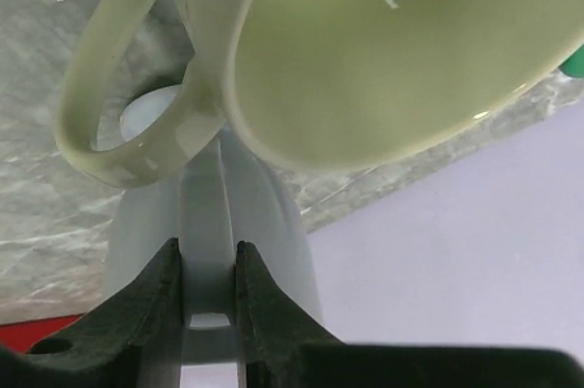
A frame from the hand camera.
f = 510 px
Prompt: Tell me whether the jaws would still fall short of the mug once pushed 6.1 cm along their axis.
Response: no

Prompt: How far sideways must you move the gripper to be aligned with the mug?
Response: 4.1 cm right

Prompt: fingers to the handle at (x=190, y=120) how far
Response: 5.3 cm

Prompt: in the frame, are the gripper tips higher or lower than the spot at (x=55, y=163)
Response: lower

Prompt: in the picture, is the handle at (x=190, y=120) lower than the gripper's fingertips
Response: no

